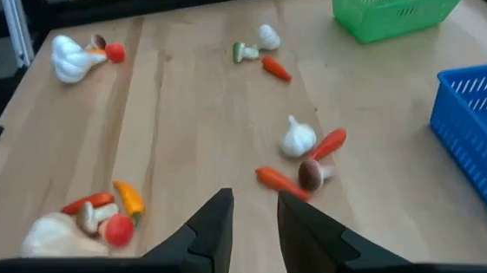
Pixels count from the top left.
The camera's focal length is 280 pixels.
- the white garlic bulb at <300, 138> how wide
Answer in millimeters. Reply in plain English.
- The width across the white garlic bulb at <300, 138> works out to 30 millimeters.
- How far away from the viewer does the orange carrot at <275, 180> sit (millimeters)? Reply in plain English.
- Looking through the camera, the orange carrot at <275, 180> is about 266 millimeters away.
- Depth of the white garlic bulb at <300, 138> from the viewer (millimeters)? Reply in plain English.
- The distance from the camera to the white garlic bulb at <300, 138> is 276 millimeters.
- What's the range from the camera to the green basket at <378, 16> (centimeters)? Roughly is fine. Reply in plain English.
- The z-distance from the camera to the green basket at <378, 16> is 35 centimeters.
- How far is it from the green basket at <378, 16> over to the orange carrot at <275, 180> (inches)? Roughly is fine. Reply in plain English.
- Taking depth into account, the green basket at <378, 16> and the orange carrot at <275, 180> are 10 inches apart.
